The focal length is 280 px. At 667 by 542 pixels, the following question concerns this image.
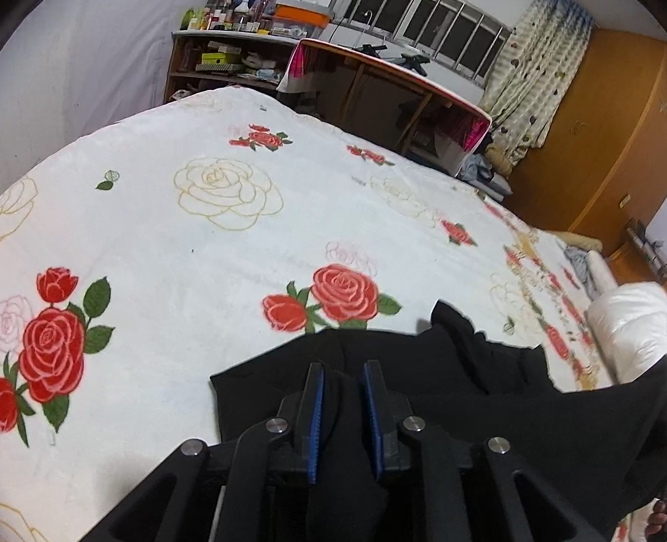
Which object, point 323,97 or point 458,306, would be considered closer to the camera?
point 458,306

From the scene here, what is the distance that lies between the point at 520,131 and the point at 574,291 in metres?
1.110

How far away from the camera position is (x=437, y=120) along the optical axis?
1272 millimetres

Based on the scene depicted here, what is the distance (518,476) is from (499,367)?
279 mm

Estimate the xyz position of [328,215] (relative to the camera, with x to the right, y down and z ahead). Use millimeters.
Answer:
(-9, -89, 445)

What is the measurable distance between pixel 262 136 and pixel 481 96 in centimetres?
149.9

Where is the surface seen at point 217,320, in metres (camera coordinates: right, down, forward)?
(-0.111, 0.045, 0.249)

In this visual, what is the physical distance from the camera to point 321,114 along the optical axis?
4.516ft

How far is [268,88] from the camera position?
3.678 feet

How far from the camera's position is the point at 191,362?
209mm

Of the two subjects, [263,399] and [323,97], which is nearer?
[263,399]

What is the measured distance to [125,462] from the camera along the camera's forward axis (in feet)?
0.412

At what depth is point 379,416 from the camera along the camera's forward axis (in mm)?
78

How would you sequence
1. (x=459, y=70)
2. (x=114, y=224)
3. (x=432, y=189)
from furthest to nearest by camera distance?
1. (x=459, y=70)
2. (x=432, y=189)
3. (x=114, y=224)

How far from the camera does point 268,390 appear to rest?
0.602ft

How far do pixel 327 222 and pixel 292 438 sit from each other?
0.382m

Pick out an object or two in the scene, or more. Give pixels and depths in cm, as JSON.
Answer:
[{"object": "bed", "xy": [199, 240], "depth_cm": 30.8}]

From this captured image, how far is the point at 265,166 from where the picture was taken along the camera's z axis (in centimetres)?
49.1
